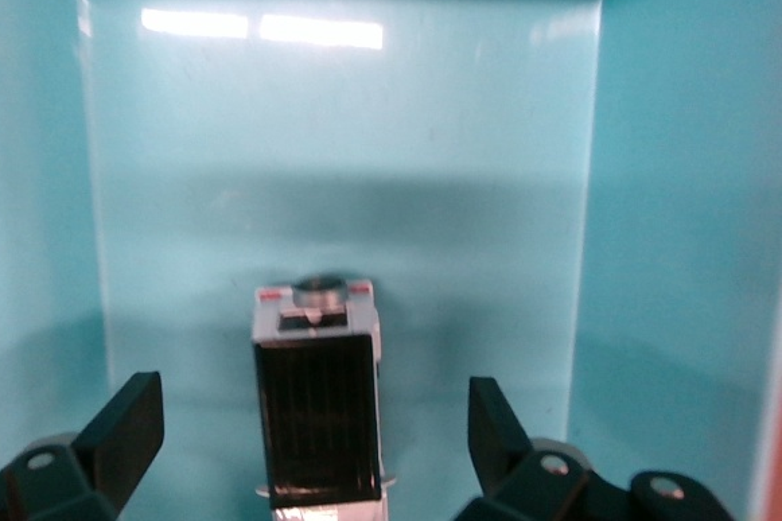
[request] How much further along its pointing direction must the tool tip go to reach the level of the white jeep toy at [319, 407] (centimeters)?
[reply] 2.1
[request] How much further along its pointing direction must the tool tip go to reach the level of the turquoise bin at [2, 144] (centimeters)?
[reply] 1.4
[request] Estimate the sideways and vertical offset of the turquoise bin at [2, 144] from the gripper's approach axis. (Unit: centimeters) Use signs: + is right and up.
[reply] (-10.4, 7.7)
